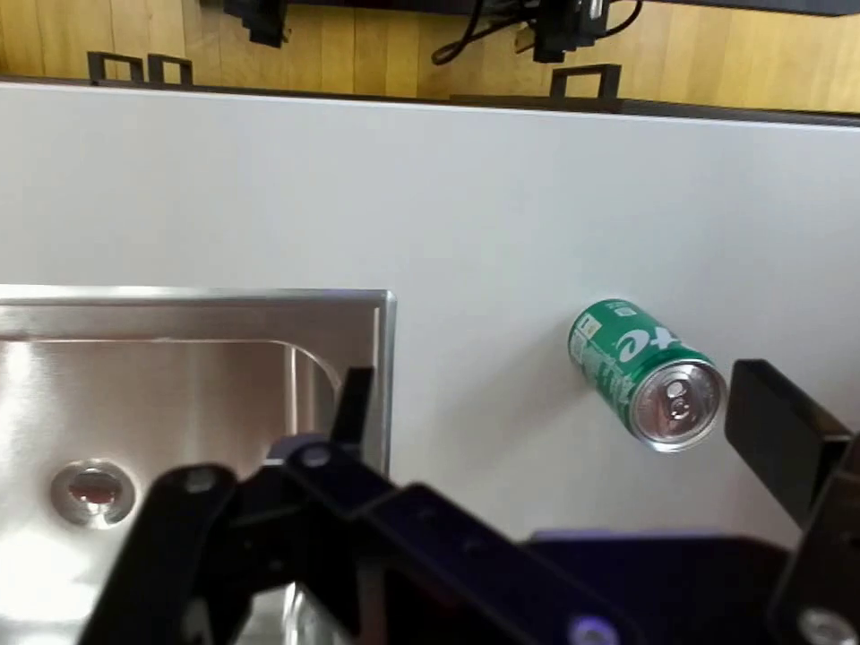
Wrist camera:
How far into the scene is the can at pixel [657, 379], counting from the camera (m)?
0.343 meters

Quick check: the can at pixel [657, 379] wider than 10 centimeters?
no

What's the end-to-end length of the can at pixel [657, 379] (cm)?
10.6 centimeters

